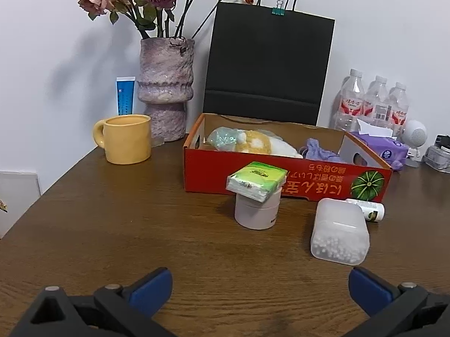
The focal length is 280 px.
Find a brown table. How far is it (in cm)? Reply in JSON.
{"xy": [115, 241], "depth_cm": 28.9}
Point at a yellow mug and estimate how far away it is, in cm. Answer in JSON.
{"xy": [126, 139], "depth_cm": 45.3}
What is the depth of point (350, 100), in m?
0.655
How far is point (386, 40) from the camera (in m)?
0.620
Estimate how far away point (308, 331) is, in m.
0.222
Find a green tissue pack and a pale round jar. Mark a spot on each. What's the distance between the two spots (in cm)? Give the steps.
Green tissue pack: pixel (257, 181), depth ≈ 30.9 cm
Pale round jar: pixel (257, 212), depth ≈ 33.8 cm
Difference in the image plane ≈ 3.5 cm
Depth difference = 33.8 - 30.9 = 2.9 cm
Straight-line distance = √(difference in the image plane² + depth difference²) = √(3.5² + 2.9²) = 4.5 cm
